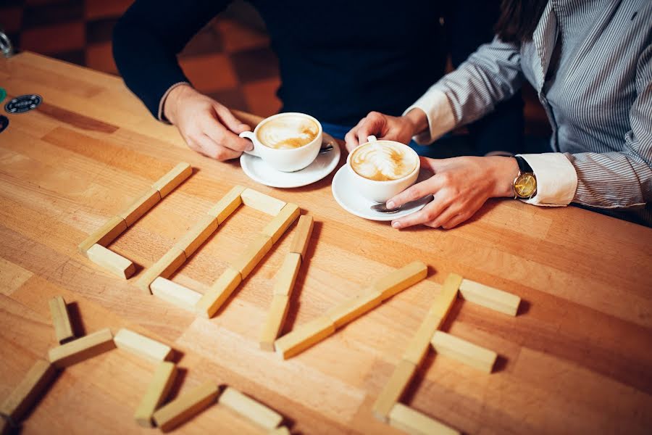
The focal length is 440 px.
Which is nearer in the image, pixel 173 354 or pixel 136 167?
pixel 173 354

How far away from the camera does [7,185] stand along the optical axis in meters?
1.12

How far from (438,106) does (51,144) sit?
111 cm

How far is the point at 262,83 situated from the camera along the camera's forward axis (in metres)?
3.30

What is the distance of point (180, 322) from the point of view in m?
0.82

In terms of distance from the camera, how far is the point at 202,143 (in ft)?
3.71

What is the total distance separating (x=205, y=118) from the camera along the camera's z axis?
1.13 metres

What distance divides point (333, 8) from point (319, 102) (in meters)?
0.30

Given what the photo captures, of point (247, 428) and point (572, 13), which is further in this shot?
point (572, 13)

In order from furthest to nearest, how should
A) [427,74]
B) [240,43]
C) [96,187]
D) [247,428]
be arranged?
1. [240,43]
2. [427,74]
3. [96,187]
4. [247,428]

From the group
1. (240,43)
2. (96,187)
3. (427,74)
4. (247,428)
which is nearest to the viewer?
(247,428)

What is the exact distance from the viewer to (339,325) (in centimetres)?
80

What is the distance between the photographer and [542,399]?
0.70 m

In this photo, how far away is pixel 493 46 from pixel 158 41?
1.03 metres

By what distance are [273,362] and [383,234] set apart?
368 millimetres

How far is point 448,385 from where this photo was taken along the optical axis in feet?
2.39

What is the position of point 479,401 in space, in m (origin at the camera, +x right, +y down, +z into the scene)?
(0.24, 0.29, 0.70)

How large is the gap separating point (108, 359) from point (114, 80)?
40.6 inches

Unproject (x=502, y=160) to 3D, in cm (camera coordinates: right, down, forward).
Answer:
(41, -13, 103)

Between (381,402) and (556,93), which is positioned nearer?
(381,402)

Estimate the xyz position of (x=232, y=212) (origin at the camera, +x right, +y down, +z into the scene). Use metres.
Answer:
(-0.22, -0.01, 1.02)

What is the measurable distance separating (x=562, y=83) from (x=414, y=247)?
65 centimetres

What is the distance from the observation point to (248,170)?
1095 mm
